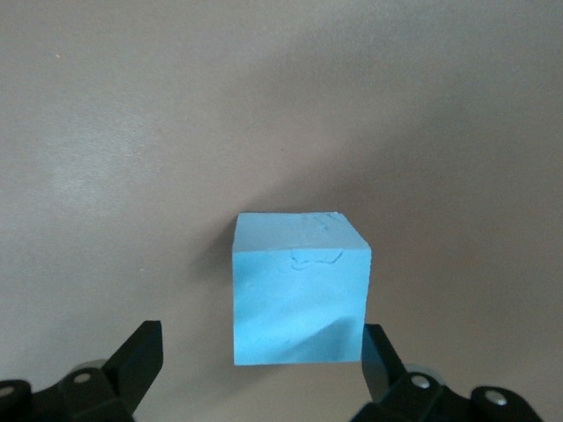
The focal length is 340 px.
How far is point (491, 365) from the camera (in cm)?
24.6
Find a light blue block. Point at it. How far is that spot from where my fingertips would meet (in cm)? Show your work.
Where the fingertips would meet: at (262, 343), depth ≈ 16.4 cm
Light blue block: at (302, 265), depth ≈ 14.4 cm
Forward = object depth - fingertip depth = 14.4 - 16.4 = -2.0 cm
Right of the fingertips ≈ 1.8 cm
Down from the fingertips ≈ -4.1 cm
Distance = √(forward² + right² + down²) = √((-2.0)² + 1.8² + (-4.1)²) = 4.9 cm
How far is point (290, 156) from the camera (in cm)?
19.5
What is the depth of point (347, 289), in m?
0.148
